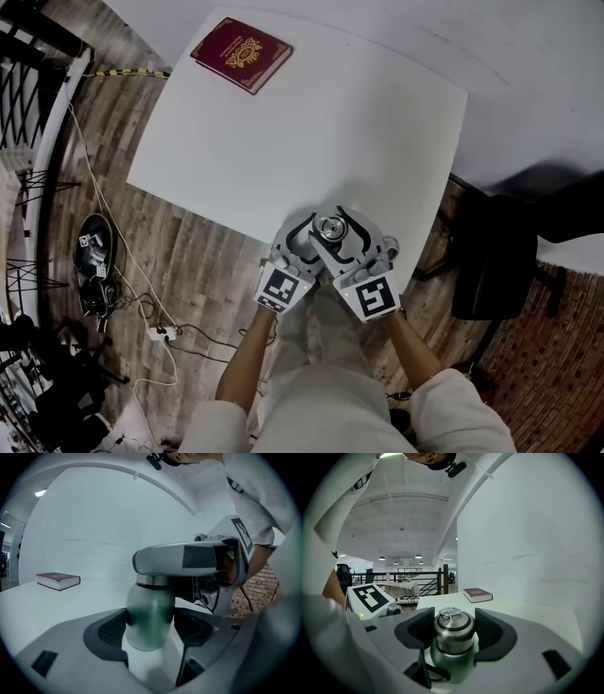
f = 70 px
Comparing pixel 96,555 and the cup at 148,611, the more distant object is pixel 96,555.
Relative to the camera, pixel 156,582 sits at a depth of 73 millimetres.
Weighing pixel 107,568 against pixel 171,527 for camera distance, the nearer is pixel 107,568.
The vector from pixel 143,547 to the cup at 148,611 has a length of 644 millimetres.
